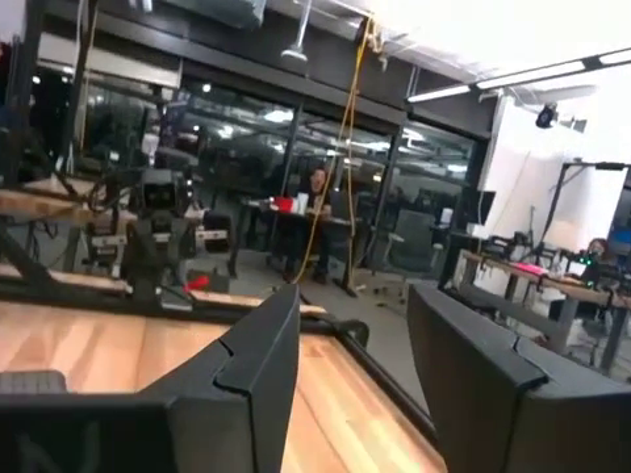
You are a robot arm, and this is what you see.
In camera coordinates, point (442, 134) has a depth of 204.7 inches.
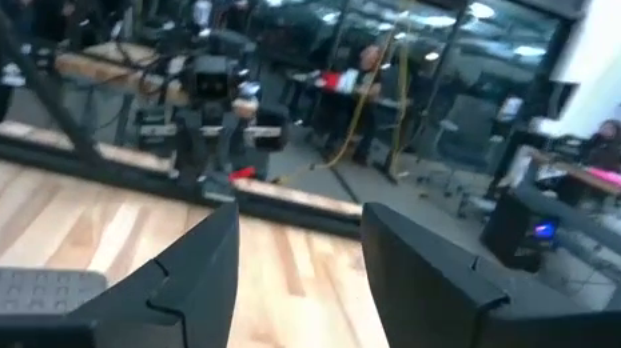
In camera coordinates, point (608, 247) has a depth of 116.1 inches.
